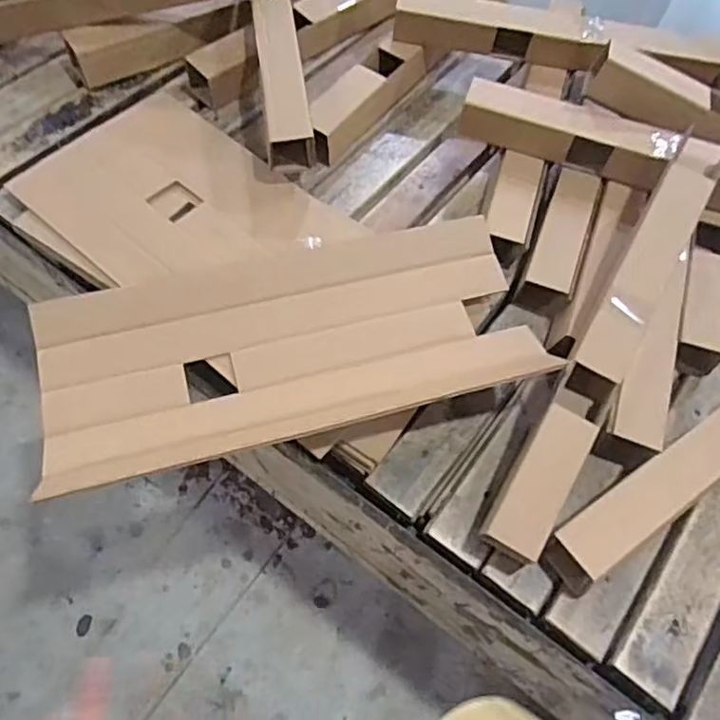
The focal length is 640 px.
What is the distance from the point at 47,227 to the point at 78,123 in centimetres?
23.4

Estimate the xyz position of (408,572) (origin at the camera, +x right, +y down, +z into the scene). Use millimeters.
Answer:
(79, 343, 1032)

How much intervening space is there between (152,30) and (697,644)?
4.379 ft

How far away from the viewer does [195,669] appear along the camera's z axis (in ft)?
4.162

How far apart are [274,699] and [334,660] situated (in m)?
0.136

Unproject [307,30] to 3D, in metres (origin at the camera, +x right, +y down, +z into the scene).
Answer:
(-0.100, -0.626, 1.214)

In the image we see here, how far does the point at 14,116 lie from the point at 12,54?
0.473 ft

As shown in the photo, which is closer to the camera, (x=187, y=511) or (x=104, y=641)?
(x=104, y=641)

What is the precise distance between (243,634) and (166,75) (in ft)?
3.654

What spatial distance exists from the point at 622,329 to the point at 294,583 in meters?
0.844

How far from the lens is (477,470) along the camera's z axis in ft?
3.031

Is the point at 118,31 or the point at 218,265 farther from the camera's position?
the point at 118,31

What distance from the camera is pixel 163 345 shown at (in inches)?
36.40

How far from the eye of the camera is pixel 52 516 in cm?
134.7

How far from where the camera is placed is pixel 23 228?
101.2 centimetres

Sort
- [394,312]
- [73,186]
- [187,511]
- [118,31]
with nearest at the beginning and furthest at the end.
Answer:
[394,312] → [73,186] → [118,31] → [187,511]

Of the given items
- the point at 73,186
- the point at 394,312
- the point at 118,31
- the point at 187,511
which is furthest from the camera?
the point at 187,511

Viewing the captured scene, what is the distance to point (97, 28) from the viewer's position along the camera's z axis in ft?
3.774

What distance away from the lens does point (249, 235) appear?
3.341ft

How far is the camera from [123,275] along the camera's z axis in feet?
3.203

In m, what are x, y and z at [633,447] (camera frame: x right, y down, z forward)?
(0.384, 0.123, 0.897)

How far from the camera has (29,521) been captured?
1.345m

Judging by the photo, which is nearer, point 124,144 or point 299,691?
point 124,144
